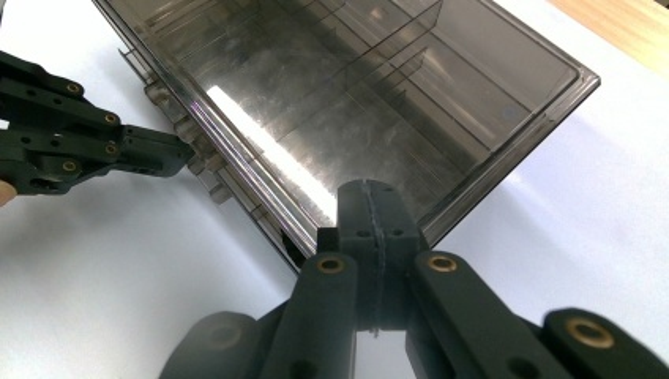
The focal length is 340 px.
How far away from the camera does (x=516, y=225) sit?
21.9 centimetres

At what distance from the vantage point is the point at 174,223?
22.2cm

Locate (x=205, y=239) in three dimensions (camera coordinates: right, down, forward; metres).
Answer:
(-0.081, 0.032, 0.218)

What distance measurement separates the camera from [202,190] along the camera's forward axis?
22.9 cm

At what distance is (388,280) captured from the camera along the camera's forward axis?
7.8 cm

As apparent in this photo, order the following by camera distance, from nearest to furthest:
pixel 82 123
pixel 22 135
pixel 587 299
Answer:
pixel 22 135, pixel 82 123, pixel 587 299

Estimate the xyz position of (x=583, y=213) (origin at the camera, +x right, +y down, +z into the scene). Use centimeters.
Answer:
(16.2, 1.6, 22.1)

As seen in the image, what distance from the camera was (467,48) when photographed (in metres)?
0.177

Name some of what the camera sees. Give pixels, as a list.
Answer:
- lid (355, 95)

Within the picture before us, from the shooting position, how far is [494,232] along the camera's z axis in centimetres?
21.7

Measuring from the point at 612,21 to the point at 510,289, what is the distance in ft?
0.784

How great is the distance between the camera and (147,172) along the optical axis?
0.666 feet

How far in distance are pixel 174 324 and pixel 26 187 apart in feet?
0.341

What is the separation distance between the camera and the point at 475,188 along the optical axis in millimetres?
122

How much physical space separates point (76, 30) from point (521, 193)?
364mm

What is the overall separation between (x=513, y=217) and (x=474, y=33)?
0.117 metres

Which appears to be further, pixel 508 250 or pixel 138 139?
pixel 508 250

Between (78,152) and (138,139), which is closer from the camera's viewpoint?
(78,152)
